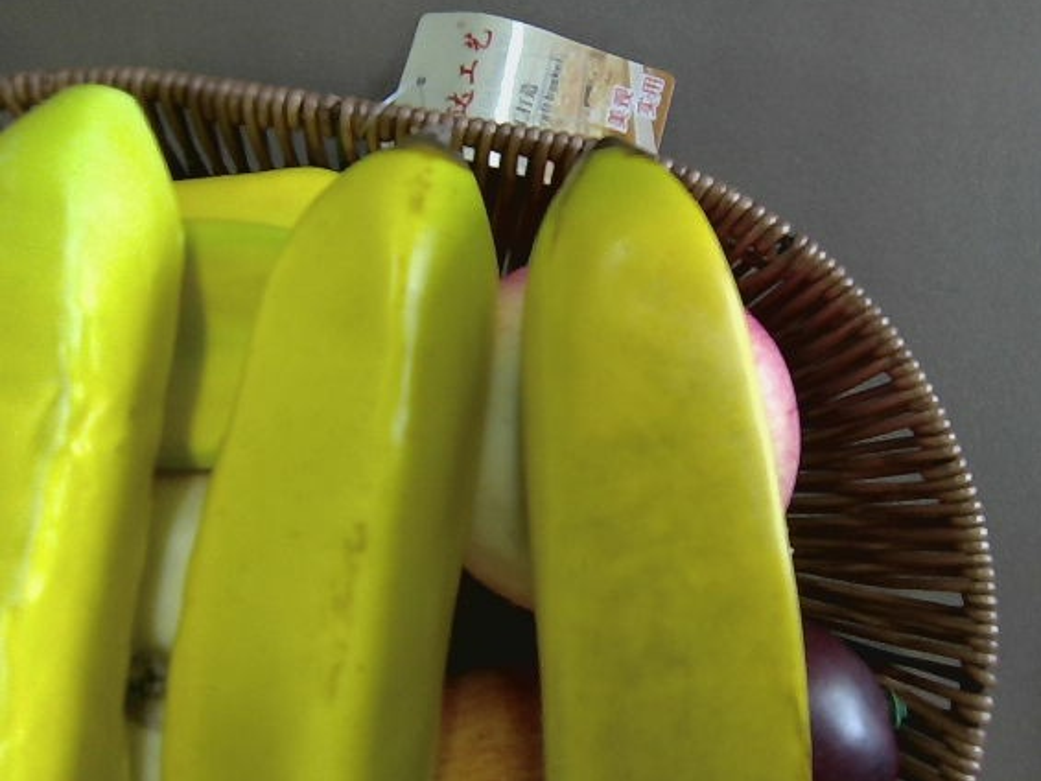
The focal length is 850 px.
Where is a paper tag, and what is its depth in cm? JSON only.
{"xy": [476, 65], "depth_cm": 22.5}
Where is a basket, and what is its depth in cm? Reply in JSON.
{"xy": [894, 568], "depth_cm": 20.5}
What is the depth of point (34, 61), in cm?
23.4
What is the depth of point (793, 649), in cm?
11.1
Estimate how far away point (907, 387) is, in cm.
19.3
